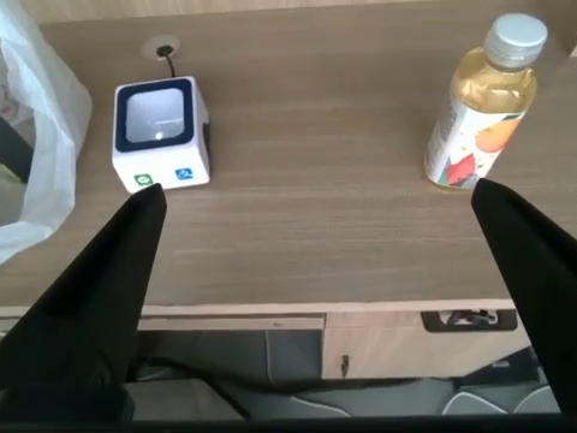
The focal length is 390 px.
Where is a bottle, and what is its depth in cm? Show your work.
Location: (494, 88)
Edges: (451, 87), (523, 116)
Apparent size = √((523 - 451)² + (116 - 87)²) = 78 px
Actual size ≈ 6.3 cm
Distance = focal length · actual size / apparent size = 390 · 6.3 / 78 = 31.5 cm
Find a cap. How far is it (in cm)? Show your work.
Location: (516, 40)
Edges: (490, 31), (539, 50)
Apparent size = √((539 - 490)² + (50 - 31)²) = 53 px
Actual size ≈ 3.7 cm
Distance = focal length · actual size / apparent size = 390 · 3.7 / 53 = 27.2 cm
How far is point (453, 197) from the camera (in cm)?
42.8
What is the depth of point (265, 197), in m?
0.442
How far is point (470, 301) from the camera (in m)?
0.372
